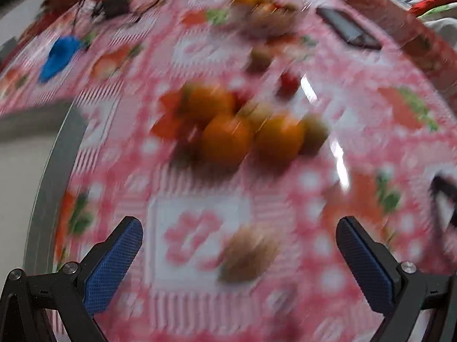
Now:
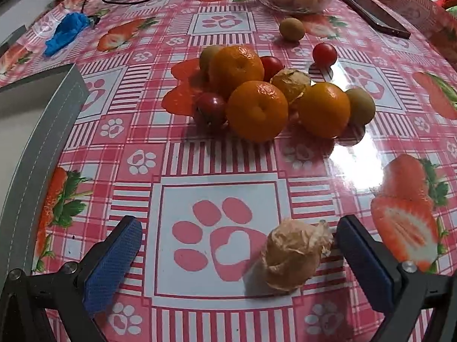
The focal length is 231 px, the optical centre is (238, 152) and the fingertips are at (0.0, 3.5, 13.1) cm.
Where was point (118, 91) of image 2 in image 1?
[113, 121]
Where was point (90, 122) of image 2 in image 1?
[92, 150]
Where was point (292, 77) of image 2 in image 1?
[255, 110]
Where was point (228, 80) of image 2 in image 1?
[203, 114]
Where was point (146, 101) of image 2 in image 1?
[138, 130]
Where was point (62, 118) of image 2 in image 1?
[68, 148]
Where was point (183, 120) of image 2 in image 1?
[169, 146]
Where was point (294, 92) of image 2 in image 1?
[257, 122]
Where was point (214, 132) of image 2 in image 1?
[194, 157]
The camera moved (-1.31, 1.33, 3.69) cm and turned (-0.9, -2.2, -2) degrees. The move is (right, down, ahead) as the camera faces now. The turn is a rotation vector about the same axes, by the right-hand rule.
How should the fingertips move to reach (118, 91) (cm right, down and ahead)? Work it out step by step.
In image 1: (113, 121)
Lens distortion: too large to triangulate
Depth by eye ≈ 17.4 cm
Right of the camera ≈ -10.3 cm
Down from the camera ≈ -5.3 cm
From the fingertips = (right, down, depth) - fingertips = (-10.3, -5.3, 17.4) - (0.0, 3.5, 13.1) = (-10.3, -8.8, 4.3) cm
Between the fingers? no
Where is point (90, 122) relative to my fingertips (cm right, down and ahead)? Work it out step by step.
In image 1: (92, 150)
Lens distortion: too large to triangulate
Depth by eye ≈ 15.5 cm
Right of the camera ≈ -11.7 cm
Down from the camera ≈ -2.4 cm
From the fingertips = (right, down, depth) - fingertips = (-11.7, -2.4, 15.5) - (0.0, 3.5, 13.1) = (-11.7, -5.9, 2.4) cm
Between the fingers? no
